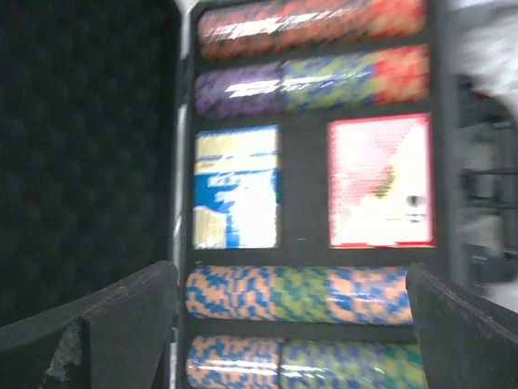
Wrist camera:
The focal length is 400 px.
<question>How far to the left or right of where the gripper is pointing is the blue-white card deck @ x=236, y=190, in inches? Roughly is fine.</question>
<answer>2 inches to the left.</answer>
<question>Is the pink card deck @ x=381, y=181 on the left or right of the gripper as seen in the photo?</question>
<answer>Right.</answer>
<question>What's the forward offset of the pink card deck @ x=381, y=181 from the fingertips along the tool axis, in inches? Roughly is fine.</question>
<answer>4 inches.</answer>
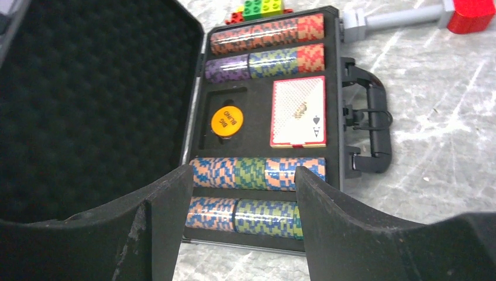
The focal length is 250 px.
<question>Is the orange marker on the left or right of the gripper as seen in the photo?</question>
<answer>Left.</answer>
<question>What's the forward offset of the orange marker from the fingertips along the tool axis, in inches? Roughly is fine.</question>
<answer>7 inches.</answer>
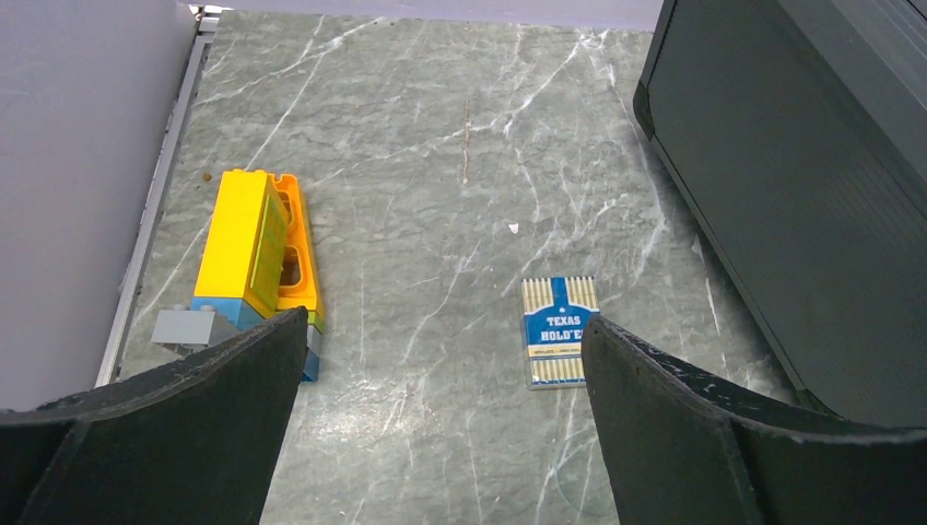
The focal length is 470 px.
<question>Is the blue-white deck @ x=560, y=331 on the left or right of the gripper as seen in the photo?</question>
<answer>Right.</answer>
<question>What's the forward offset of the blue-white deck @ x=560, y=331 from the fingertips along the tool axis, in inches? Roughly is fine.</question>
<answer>5 inches.</answer>
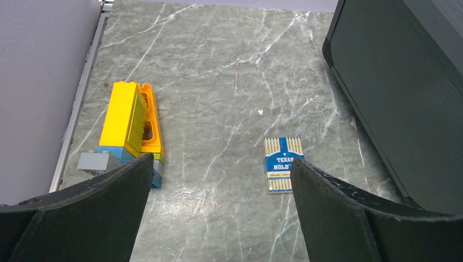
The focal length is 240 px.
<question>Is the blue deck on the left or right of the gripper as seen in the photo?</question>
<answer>Right.</answer>
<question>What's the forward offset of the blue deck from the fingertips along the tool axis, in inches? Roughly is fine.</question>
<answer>5 inches.</answer>
